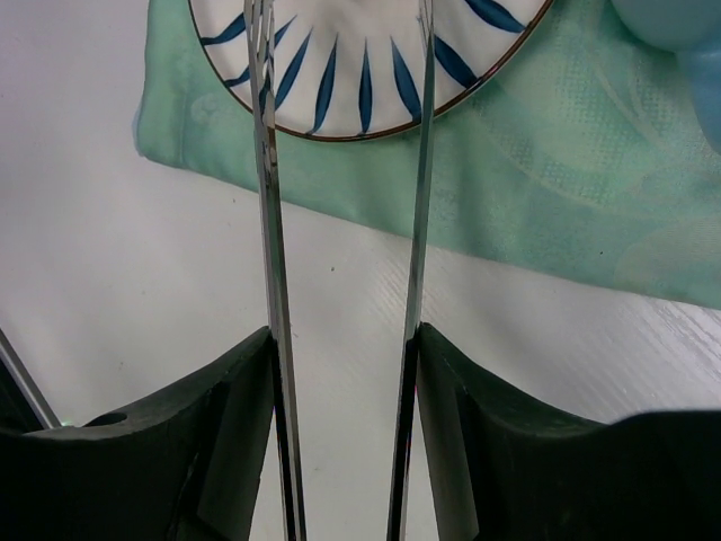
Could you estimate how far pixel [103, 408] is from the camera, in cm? Looks like 34.6 cm.
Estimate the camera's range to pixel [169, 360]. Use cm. Its depth is about 30.7 cm.
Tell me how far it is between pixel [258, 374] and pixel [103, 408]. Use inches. Looks like 12.1 in.
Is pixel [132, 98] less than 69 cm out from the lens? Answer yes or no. yes
